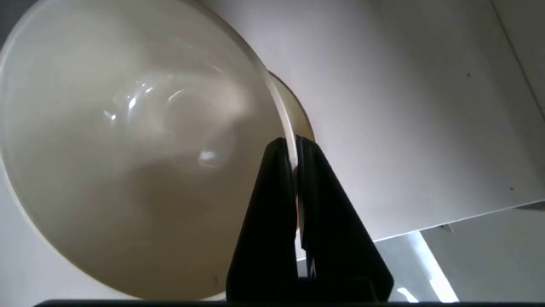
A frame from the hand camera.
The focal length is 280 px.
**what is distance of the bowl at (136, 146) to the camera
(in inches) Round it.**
~7 in.

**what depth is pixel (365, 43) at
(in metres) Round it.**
~0.17 m.

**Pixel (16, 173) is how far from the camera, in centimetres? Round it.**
~15 cm.

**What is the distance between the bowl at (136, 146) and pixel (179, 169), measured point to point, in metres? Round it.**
~0.03 m.

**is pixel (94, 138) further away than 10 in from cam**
No.

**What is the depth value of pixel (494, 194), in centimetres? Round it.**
~17 cm.

